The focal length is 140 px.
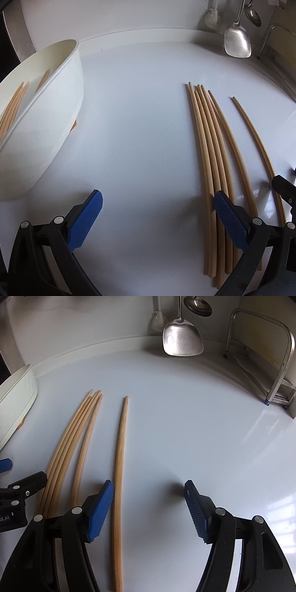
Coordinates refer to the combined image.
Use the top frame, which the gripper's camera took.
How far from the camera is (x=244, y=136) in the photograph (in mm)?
144

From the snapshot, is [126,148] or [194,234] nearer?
[194,234]

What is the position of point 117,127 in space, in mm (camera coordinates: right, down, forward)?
(-35, -24, 157)

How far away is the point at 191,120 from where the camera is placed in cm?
15.6

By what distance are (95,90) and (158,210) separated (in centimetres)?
18.8

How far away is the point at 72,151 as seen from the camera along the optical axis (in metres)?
0.144

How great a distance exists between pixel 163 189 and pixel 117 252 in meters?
0.073

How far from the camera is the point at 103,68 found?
0.739 ft

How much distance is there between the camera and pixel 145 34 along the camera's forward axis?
10.42 inches

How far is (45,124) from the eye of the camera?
9.8 cm

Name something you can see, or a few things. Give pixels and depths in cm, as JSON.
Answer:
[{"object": "white tray", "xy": [67, 109], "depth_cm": 12.6}]

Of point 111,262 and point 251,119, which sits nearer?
point 111,262

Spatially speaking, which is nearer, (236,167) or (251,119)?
(236,167)

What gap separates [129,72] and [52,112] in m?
0.154

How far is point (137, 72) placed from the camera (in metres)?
0.209

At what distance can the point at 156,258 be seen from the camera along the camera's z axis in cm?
9.2

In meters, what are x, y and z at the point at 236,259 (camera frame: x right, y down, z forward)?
(0.080, 0.104, 0.079)

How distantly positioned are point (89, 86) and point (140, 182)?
0.576ft
